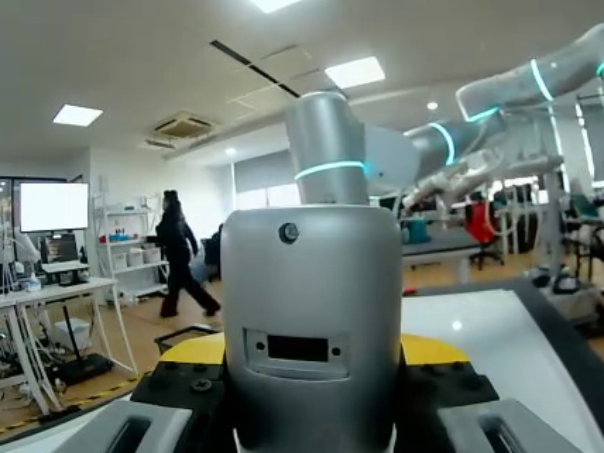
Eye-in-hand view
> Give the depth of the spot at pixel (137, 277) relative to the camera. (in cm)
438 cm.
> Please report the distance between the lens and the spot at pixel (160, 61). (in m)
2.29 m.
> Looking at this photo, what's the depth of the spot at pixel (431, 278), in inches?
129 in.
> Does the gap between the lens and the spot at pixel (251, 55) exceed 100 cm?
Yes.
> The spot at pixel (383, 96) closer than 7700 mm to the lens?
Yes.
